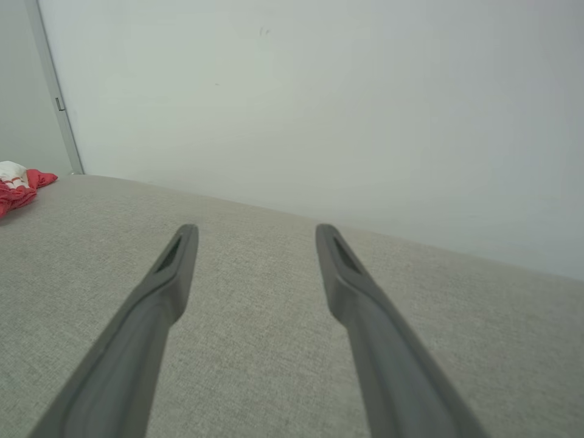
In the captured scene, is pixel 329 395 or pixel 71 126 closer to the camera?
pixel 329 395

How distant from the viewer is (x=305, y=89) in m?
0.54

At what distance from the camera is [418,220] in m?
0.56

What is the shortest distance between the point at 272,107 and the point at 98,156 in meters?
0.61

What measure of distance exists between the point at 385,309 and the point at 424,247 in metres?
0.33

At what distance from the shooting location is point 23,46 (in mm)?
661

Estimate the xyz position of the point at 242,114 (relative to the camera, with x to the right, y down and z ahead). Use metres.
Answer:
(-0.102, -0.216, 0.600)

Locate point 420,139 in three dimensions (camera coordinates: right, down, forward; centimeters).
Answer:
(20.6, -13.0, 50.7)

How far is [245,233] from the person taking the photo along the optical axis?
366mm

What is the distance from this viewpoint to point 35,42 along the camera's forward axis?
684 mm

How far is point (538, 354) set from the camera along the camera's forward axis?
0.779ft

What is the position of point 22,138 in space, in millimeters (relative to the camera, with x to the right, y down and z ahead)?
(-741, -224, 710)

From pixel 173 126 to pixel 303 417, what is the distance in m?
0.67

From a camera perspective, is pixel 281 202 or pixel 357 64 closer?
pixel 357 64

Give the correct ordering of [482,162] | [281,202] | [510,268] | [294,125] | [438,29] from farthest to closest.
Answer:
1. [281,202]
2. [294,125]
3. [482,162]
4. [438,29]
5. [510,268]

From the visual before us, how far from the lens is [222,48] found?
560 mm

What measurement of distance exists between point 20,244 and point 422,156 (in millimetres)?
588

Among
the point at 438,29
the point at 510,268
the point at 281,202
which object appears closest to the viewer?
the point at 510,268

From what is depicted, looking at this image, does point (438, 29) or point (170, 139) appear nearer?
point (438, 29)

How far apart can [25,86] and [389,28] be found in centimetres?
89.5

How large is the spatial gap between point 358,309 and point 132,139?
0.84 meters

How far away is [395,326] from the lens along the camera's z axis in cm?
7.0

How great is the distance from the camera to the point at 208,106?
622 mm
